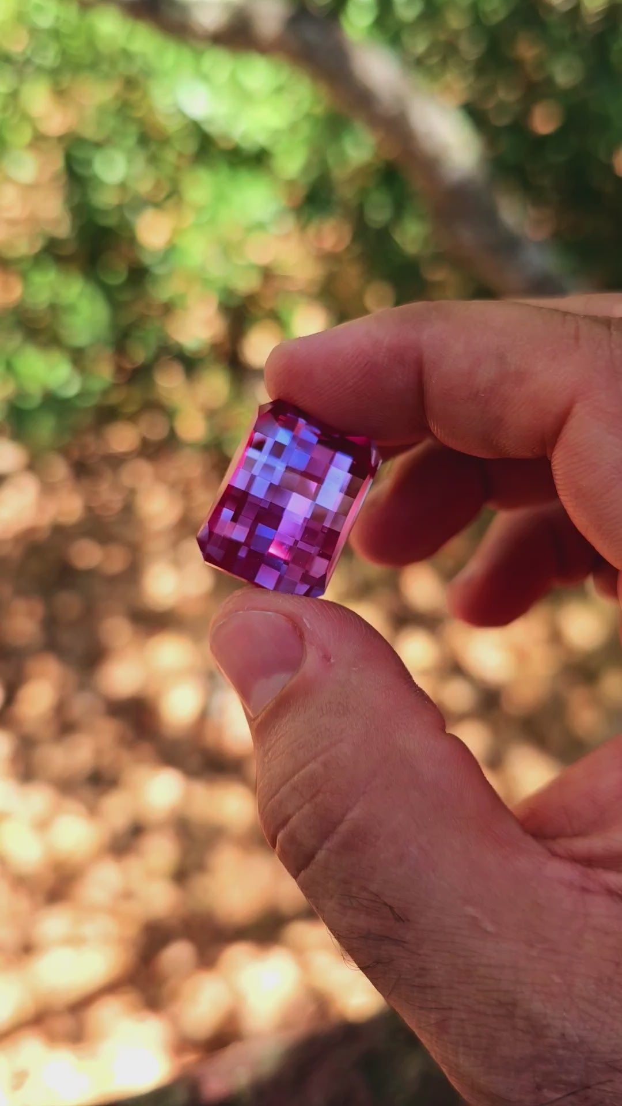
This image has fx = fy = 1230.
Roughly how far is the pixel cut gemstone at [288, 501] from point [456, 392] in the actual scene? They're about 3.6 centimetres apart.
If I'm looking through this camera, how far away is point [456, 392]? 18.3 centimetres, roughly.
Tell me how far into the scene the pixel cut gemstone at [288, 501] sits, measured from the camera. Around 16.3 centimetres.
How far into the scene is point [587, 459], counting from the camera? Roughly 16.9 centimetres from the viewpoint.
